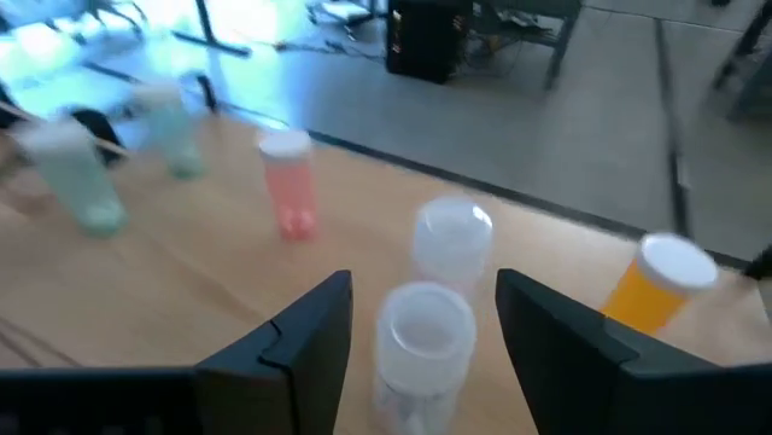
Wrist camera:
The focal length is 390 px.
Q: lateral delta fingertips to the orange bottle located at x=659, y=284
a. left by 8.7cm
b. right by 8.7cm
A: b.
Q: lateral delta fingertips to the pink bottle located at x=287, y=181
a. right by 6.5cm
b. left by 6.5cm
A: b.
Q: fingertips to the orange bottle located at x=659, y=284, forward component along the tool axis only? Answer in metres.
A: 0.030m
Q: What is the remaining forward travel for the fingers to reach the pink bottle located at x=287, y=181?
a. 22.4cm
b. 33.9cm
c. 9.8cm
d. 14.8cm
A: c.
